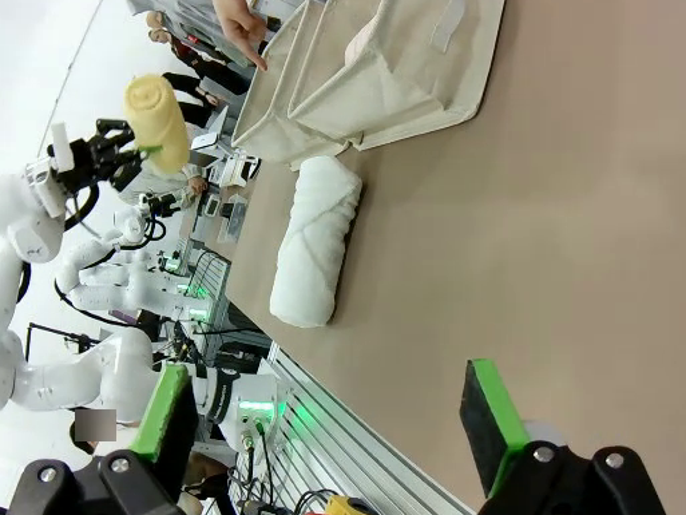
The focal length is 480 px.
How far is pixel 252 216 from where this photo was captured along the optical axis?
1188 millimetres

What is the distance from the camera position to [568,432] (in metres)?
0.270

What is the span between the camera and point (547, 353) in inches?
12.05

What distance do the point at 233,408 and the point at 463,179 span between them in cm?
79.8

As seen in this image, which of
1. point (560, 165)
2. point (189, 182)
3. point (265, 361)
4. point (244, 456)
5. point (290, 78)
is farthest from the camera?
point (189, 182)

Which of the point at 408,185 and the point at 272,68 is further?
the point at 272,68

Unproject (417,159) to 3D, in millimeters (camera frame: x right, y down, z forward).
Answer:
(85, -110, 535)

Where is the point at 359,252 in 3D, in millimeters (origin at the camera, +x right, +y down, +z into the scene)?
(20, -7, 601)

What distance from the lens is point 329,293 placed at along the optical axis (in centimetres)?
60.6

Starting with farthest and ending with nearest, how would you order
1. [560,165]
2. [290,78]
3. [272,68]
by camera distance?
[272,68] → [290,78] → [560,165]

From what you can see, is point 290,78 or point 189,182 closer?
point 290,78

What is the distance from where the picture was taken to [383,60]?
0.406m

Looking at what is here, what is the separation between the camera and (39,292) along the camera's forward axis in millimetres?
4147

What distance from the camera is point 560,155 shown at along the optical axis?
1.118 ft

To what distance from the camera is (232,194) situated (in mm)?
2472

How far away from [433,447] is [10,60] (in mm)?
5574

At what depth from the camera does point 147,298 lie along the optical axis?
2016mm

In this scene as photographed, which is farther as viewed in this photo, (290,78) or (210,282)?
(210,282)

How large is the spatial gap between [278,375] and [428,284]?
735mm

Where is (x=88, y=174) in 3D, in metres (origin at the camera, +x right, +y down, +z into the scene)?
(-0.410, -0.132, 0.700)

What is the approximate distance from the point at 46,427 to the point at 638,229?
4.993 metres

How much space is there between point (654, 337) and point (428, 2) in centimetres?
35.3

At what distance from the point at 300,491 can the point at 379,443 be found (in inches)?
11.15
